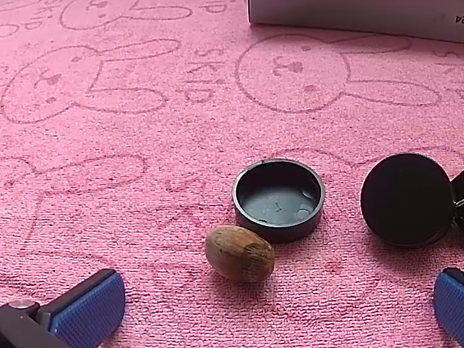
Question: Which is the smaller physical object here, the brown nut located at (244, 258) or the black round lid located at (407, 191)? Format: JSON
Answer: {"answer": "brown nut"}

Question: Considering only horizontal position, should the black round lid be moved right or left to be centred in the frame? Format: JSON
Answer: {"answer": "left"}

Question: So in this shot, is the black round lid right or left of the brown nut? Format: JSON
Answer: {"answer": "right"}

Question: In the displayed image, does the black round lid lie down or up relative to the brown nut? Format: JSON
Answer: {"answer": "up"}

